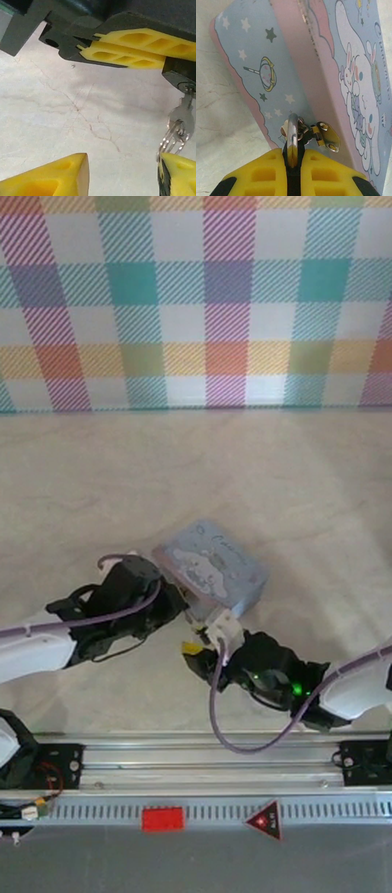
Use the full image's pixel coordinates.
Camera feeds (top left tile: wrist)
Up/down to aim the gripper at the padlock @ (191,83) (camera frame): up
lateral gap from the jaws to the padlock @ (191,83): 31 mm right
